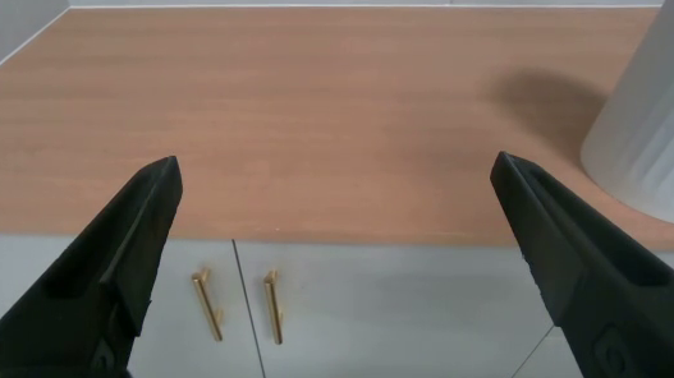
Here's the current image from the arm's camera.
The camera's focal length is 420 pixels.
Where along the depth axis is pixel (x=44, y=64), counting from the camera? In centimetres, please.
65.8
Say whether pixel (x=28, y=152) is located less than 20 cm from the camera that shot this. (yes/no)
no
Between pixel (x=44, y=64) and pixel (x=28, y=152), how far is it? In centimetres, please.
25.3
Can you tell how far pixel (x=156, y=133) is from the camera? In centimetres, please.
53.1
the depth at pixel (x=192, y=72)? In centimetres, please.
65.2
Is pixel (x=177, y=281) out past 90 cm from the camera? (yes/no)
no
